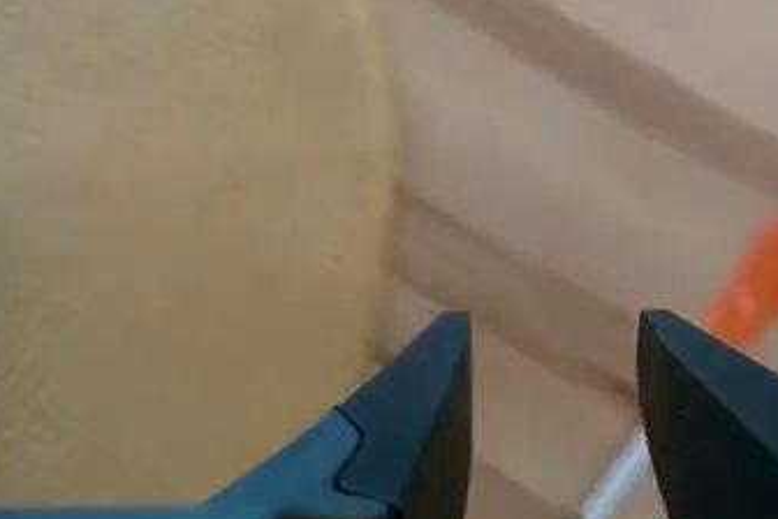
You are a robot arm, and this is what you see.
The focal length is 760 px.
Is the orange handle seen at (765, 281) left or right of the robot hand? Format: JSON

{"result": "right"}

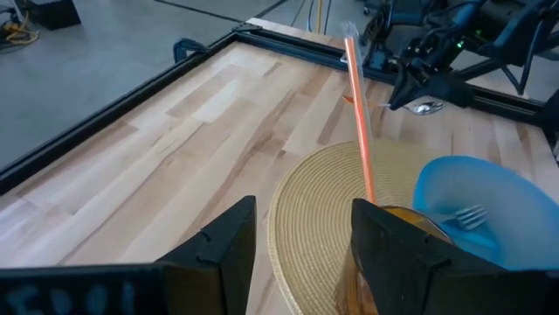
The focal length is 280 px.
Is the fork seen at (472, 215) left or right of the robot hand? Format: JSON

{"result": "right"}

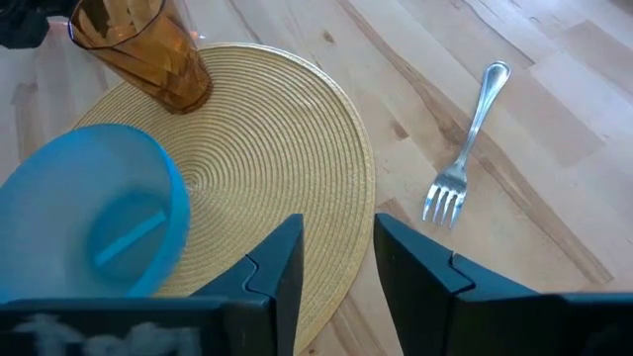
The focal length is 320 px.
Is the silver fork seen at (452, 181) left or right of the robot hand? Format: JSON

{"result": "right"}

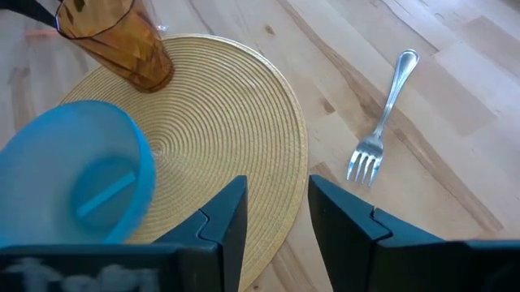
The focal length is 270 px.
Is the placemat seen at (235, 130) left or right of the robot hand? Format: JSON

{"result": "left"}

